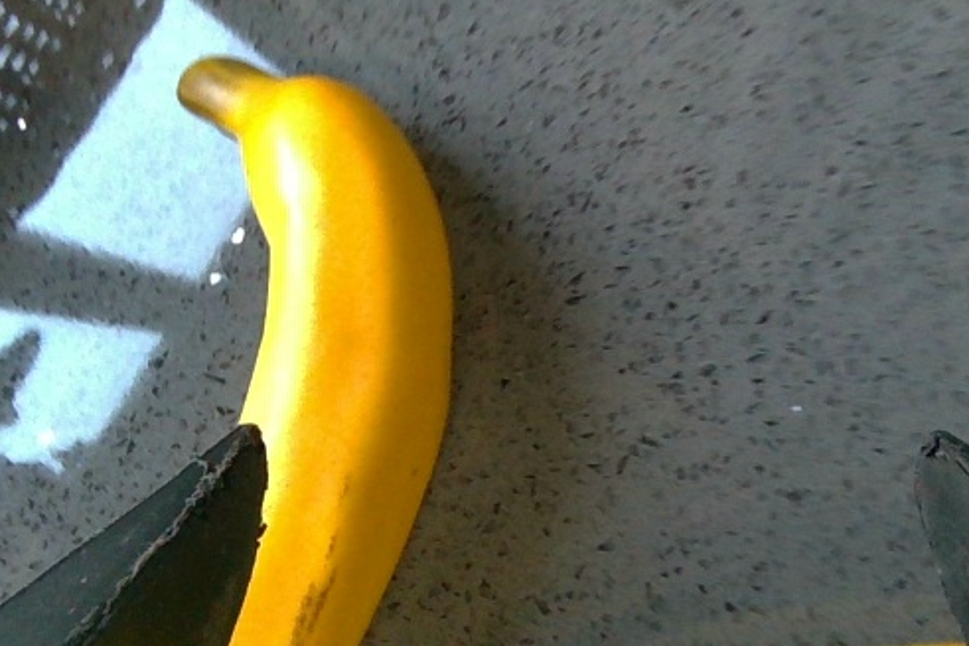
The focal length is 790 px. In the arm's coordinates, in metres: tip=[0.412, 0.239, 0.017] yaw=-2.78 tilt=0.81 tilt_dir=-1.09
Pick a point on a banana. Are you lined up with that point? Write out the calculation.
Banana: at (354, 364)
Going straight down, the gripper lands at: (601, 472)
Error right in the image ≈ -0.045 m
Error up in the image ≈ 0.018 m
Image right, in the arm's axes = (cos(yaw), sin(yaw)) = (cos(-2.78), sin(-2.78)) = (-0.935, -0.354)
Image up, in the arm's axes = (-sin(yaw), cos(yaw)) = (0.354, -0.935)
Move = error right * image right + error up * image up = -0.045 * (-0.935, -0.354) + 0.018 * (0.354, -0.935) = (0.048, -0.001) m
Goal = tip + move = (0.412, 0.239) + (0.048, -0.001) = (0.460, 0.238) m
Length of the move = sqrt(0.048^2 + (-0.001)^2) = 0.048 m
Lined up (within 0.02 m)? 0.048 >= 0.02, so no
